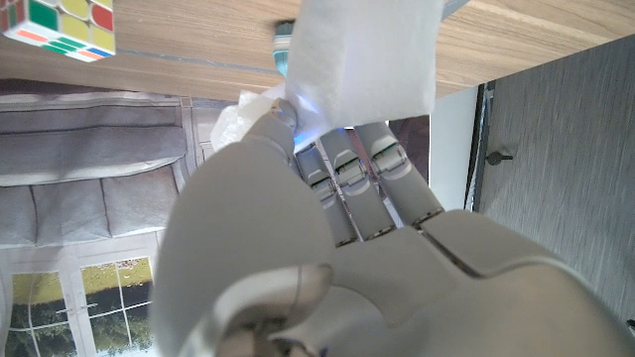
How far does the surface at (462, 193) lie from the point of view of this shot? Measure in cm. Approx. 182.7 cm.
How far does the surface at (550, 158) lie from the point of view of this shot? Measure in cm. Approx. 131.1 cm.
How far does the surface at (532, 92) lie from the point of view of this shot? Measure in cm. Approx. 140.8 cm.
How far does the surface at (137, 272) lie from the point of view of this shot? Measure in cm. Approx. 61.5 cm.
How far does the surface at (120, 149) lie from the point of view of this shot? Measure in cm. Approx. 57.9 cm.
How far does the surface at (75, 218) lie from the point of view of this shot? Measure in cm. Approx. 56.4 cm.
